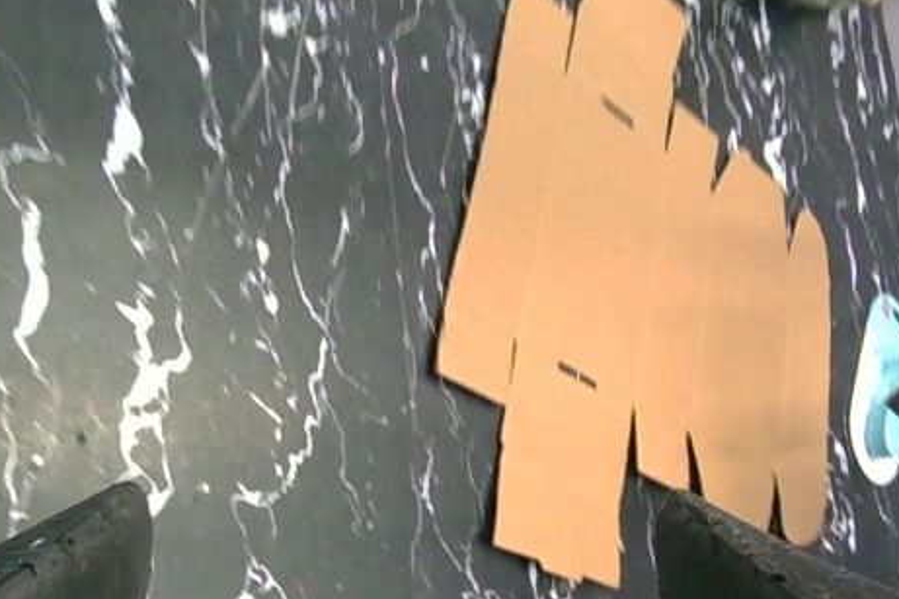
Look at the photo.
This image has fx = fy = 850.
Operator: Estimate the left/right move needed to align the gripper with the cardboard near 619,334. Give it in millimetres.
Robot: right by 120 mm
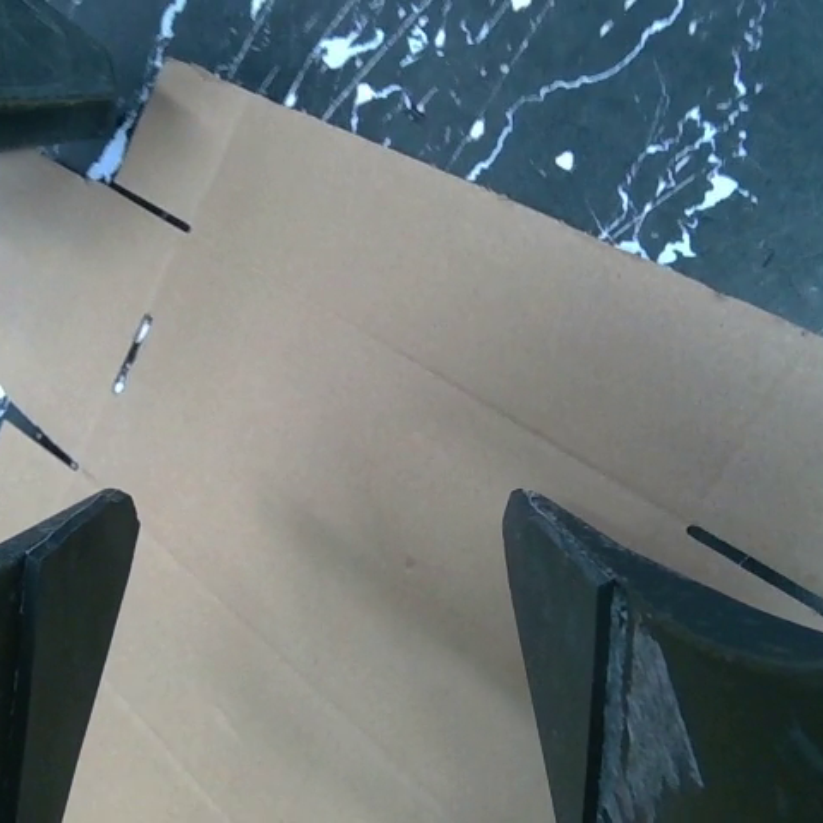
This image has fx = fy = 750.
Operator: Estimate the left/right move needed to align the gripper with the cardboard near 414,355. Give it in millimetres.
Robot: right by 25 mm
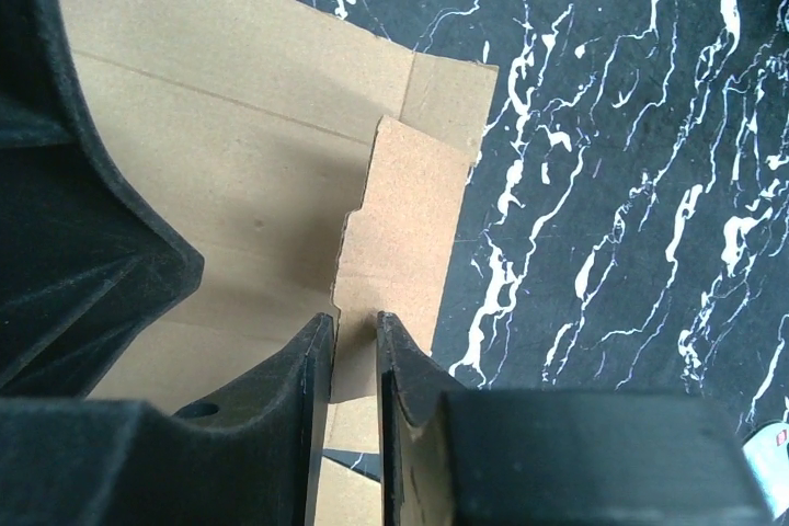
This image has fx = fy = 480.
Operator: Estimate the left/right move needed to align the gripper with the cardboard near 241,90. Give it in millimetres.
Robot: left by 46 mm
